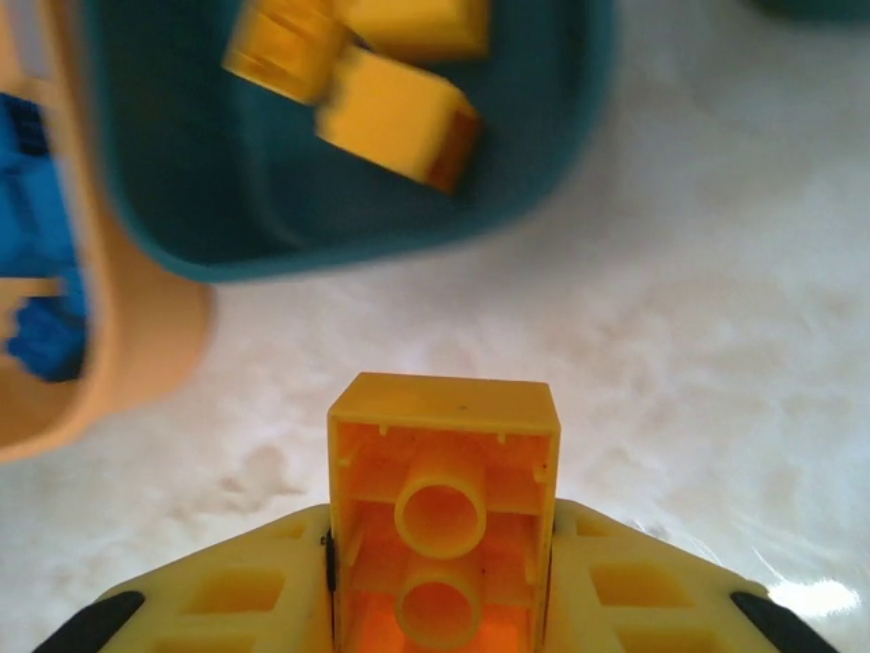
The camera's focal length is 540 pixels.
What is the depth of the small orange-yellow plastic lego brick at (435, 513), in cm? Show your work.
Real size ~ 3.1 cm
Opposite edges: (332, 513), (552, 513)
Size in the image = 552 - 332 = 220 px
Distance from the camera = focal length * real size / size in the image = 540 * 3.1 / 220 = 7.6 cm
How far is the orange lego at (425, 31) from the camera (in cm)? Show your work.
Real size ~ 4.6 cm
Opposite edges: (354, 31), (487, 31)
Size in the image = 487 - 354 = 133 px
Distance from the camera = focal length * real size / size in the image = 540 * 4.6 / 133 = 18.7 cm
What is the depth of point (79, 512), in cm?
28.1
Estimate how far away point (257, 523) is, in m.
0.243
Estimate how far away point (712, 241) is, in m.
0.177
